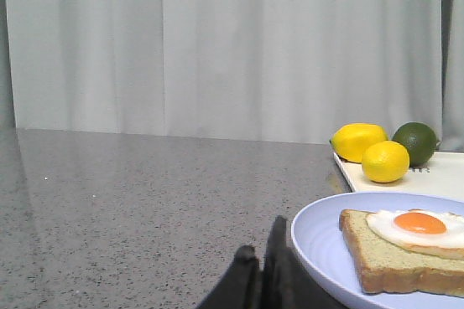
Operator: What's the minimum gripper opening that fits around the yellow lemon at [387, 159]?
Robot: 2.4 in
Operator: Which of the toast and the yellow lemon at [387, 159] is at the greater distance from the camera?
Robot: the yellow lemon
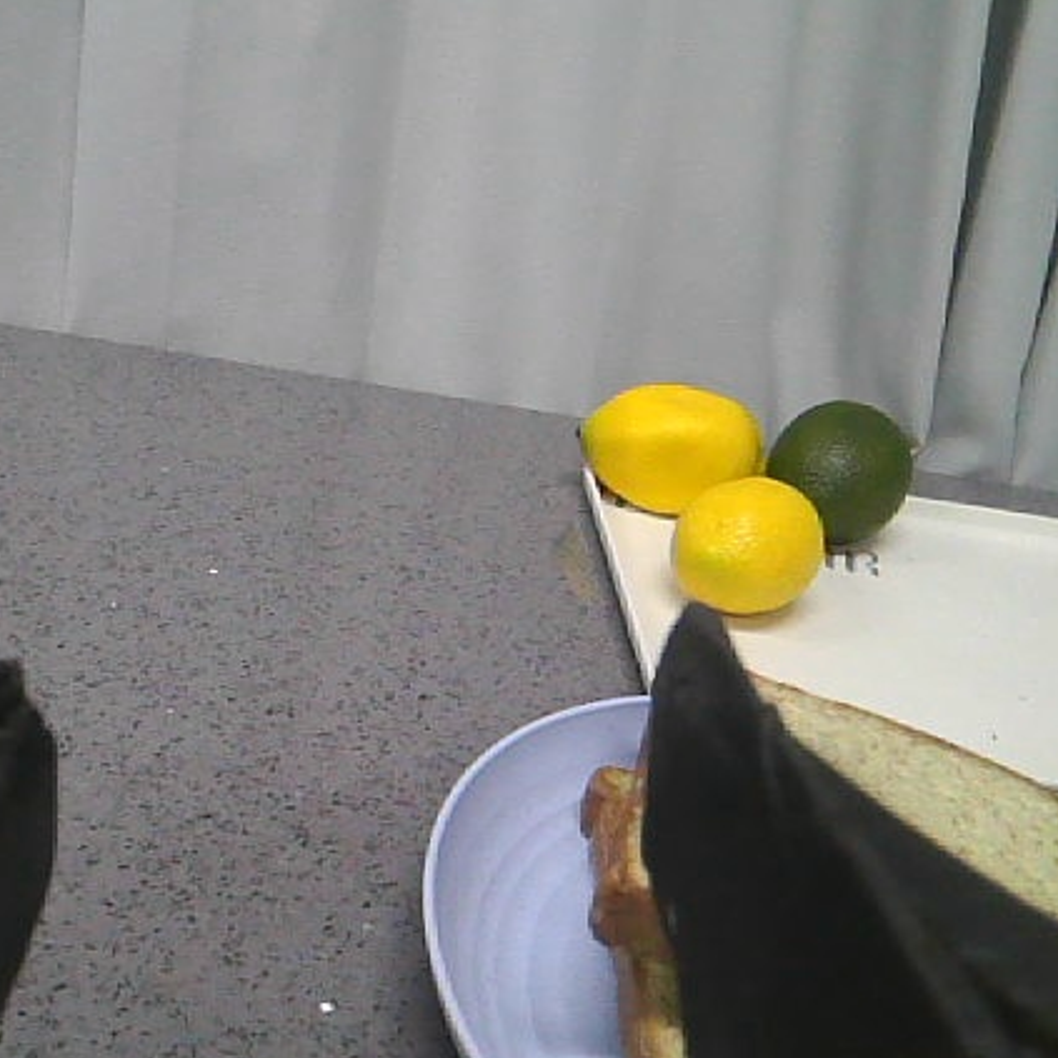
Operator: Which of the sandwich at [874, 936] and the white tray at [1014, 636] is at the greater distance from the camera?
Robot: the white tray
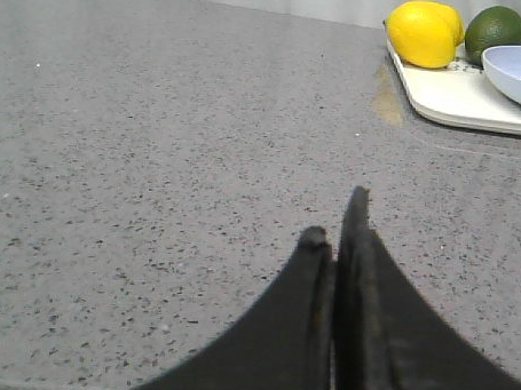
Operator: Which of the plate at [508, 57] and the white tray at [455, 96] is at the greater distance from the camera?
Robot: the plate
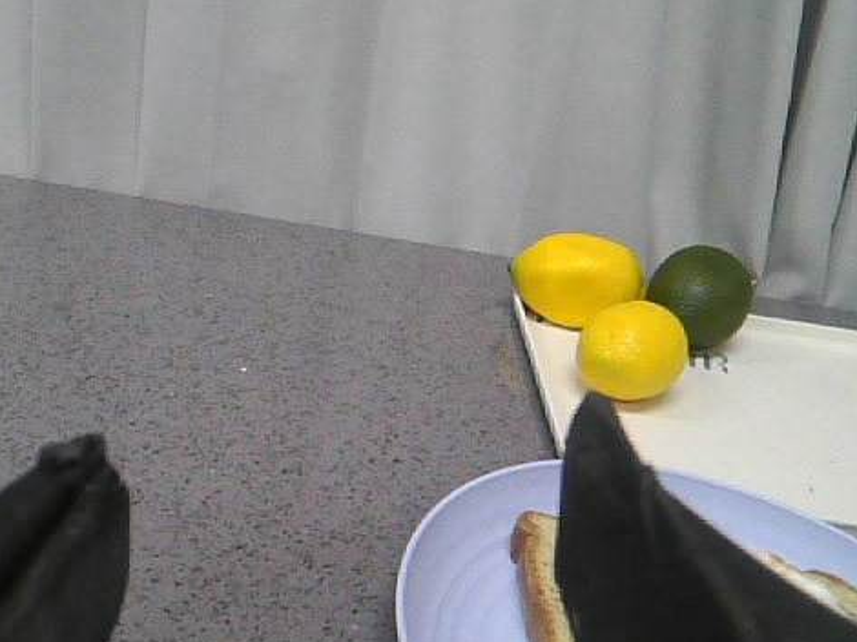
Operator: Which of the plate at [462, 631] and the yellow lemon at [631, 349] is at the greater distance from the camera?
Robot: the yellow lemon
